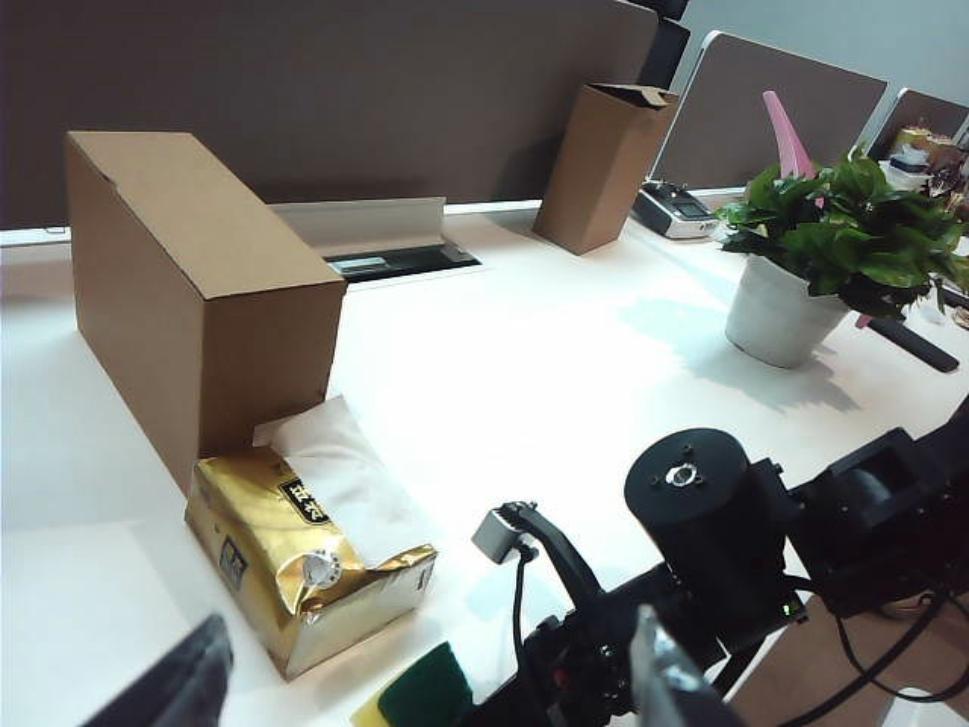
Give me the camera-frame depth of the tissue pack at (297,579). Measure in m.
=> 0.385 metres
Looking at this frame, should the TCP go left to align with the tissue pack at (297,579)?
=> yep
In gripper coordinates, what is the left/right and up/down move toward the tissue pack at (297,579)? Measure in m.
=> left by 0.105 metres, then down by 0.212 metres
